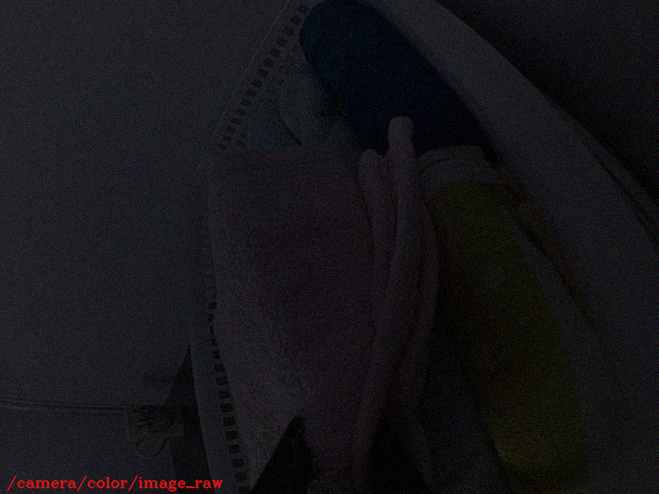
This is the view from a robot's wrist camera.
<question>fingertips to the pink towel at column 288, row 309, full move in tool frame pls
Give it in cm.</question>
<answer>1.4 centimetres to the left, 3.4 centimetres up and 1.5 centimetres forward to reach the pink towel at column 288, row 309.</answer>
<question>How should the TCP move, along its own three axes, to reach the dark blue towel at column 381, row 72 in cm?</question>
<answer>2.1 centimetres to the right, 10.2 centimetres up and 11.7 centimetres forward in the gripper frame.</answer>
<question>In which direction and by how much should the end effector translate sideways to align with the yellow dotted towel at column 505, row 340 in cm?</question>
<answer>Probably 5.5 centimetres to the right.</answer>
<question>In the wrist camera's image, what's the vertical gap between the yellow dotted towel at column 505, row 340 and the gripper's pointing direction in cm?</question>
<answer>About 1.6 centimetres up.</answer>
